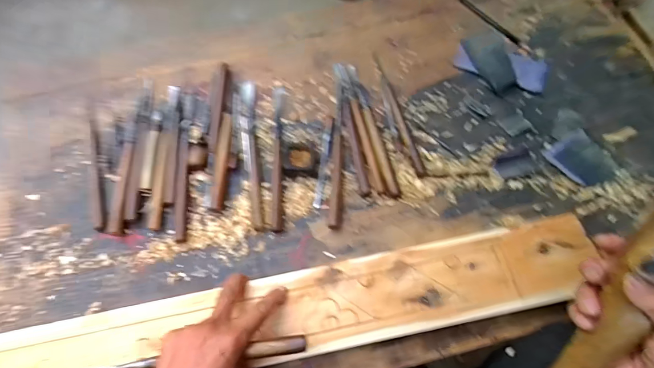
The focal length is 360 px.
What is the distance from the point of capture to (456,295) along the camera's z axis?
439 mm

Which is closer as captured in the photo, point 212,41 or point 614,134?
point 614,134

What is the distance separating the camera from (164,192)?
0.521 metres

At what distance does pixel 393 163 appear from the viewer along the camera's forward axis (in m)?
0.536

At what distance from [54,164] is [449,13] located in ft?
2.355

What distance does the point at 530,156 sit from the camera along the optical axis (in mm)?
542

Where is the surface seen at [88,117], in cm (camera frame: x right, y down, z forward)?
(-39.0, -10.9, 58.1)

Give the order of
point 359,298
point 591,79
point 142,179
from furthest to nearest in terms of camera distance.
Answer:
point 591,79, point 142,179, point 359,298

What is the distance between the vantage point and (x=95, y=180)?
21.09 inches

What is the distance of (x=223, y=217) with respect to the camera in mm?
513

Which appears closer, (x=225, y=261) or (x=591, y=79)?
(x=225, y=261)

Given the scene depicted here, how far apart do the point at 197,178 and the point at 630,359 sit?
538mm

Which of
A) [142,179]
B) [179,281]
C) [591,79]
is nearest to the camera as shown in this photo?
[179,281]

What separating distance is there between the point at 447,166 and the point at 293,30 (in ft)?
1.224

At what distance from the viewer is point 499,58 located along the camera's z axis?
0.603 m

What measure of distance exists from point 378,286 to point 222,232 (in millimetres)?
228

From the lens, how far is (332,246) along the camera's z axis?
490mm

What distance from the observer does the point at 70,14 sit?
143.7 cm

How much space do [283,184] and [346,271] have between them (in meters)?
0.160

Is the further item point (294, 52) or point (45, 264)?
point (294, 52)

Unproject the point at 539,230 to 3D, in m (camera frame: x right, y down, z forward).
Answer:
(0.274, 0.060, 0.459)

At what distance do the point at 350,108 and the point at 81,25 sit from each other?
1452mm

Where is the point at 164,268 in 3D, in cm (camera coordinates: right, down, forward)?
(-22.3, 11.6, 48.6)
